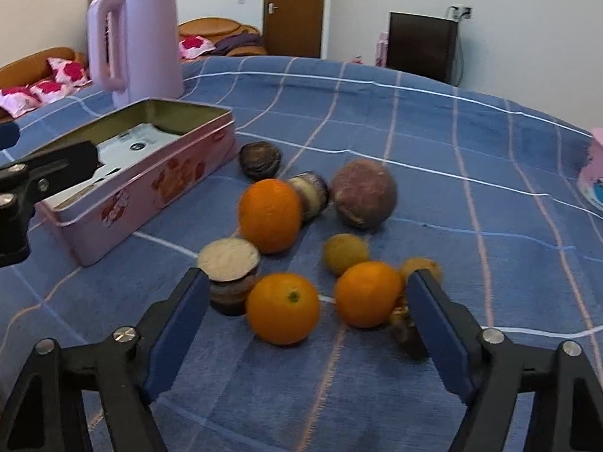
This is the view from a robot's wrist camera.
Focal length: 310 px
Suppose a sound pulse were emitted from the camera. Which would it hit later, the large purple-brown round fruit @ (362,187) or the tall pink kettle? the tall pink kettle
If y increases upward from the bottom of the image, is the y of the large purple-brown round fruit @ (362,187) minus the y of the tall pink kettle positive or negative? negative
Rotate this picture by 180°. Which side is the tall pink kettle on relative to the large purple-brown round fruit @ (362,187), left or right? right
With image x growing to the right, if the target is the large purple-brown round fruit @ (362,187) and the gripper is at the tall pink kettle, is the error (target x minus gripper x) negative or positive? positive
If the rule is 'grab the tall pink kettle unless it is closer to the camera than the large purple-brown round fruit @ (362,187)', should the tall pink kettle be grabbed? yes
